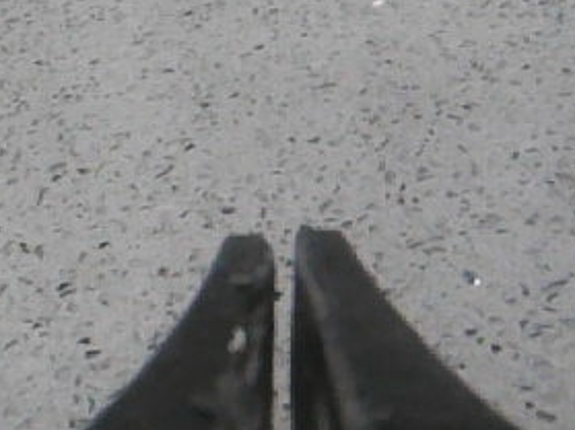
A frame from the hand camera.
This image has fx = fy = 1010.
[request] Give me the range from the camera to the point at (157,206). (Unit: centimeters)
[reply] I'd estimate 20.4 cm.
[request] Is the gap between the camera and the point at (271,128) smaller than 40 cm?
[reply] Yes.
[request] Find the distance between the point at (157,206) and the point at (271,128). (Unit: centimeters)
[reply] approx 3.2 cm
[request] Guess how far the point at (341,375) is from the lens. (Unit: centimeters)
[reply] 8.3 cm, roughly.
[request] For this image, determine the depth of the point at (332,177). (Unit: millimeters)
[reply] I'd estimate 206 mm.
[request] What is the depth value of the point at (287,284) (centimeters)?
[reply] The point at (287,284) sits about 10.3 cm away.
